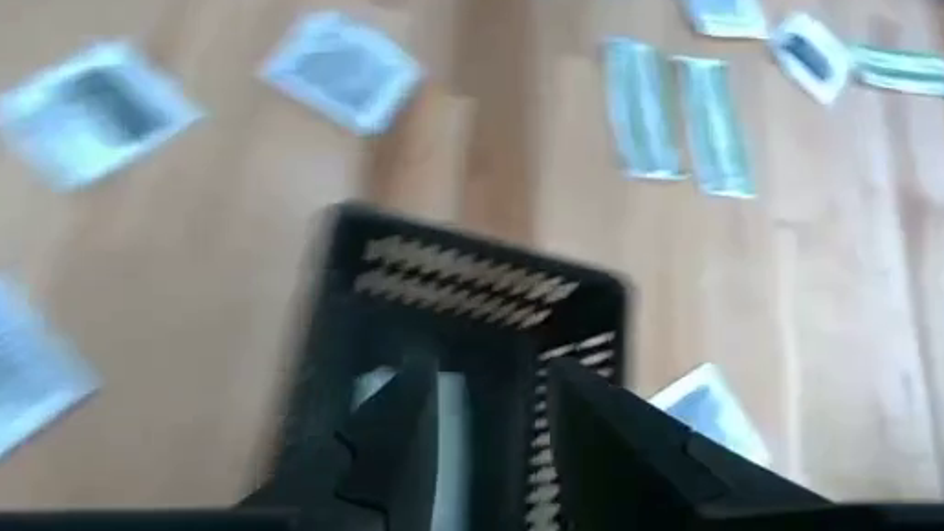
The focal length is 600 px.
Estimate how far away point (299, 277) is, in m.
0.242
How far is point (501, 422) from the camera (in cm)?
23.8
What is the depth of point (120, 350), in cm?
21.3
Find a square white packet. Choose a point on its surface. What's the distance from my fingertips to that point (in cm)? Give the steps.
Where the fingertips would meet: at (502, 377), depth: about 10.9 cm
Square white packet: at (99, 108), depth: about 23.9 cm
Forward = object depth - fingertip depth = 23.9 - 10.9 = 13.0 cm
Right of the fingertips: about -15.0 cm
Down from the fingertips: about -8.6 cm
Distance = sqrt(forward^2 + right^2 + down^2) = sqrt(13.0^2 + (-15.0)^2 + (-8.6)^2) = 21.6 cm
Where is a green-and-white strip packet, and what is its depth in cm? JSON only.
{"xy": [712, 112], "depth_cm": 33.1}
